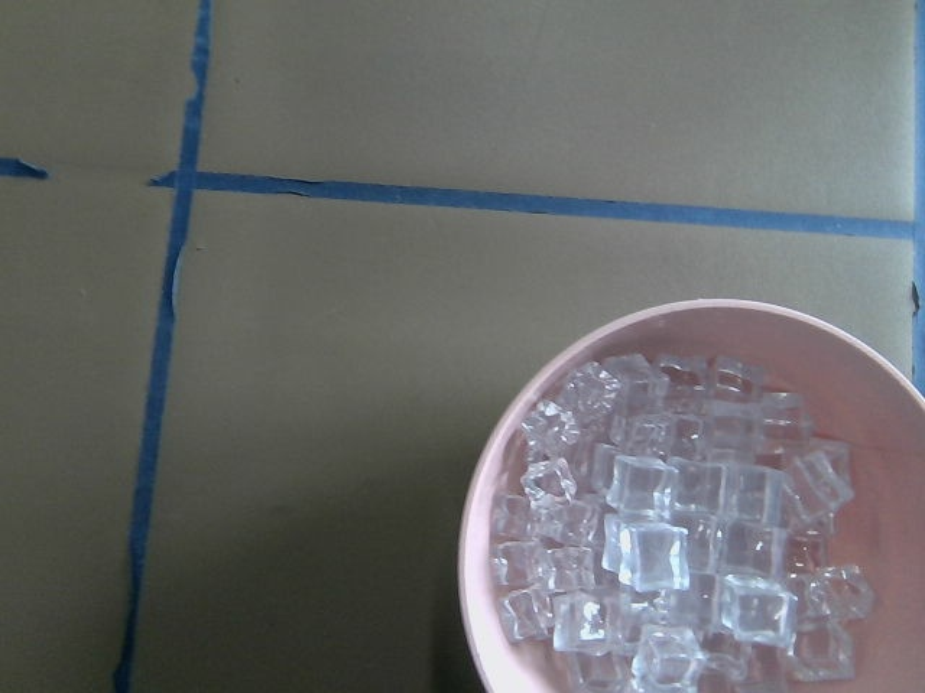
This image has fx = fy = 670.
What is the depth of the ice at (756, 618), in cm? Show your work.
True span ≈ 2.8 cm
Endpoints: (754, 641), (762, 578)
Span in pixels = √((762 − 754)² + (641 − 578)²) = 64 px
Distance from the camera = focal length × true span / span in pixels = 670 × 2.8 / 64 = 29.3 cm
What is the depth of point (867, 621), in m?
0.296
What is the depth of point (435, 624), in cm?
34.3
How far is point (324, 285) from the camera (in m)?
0.359
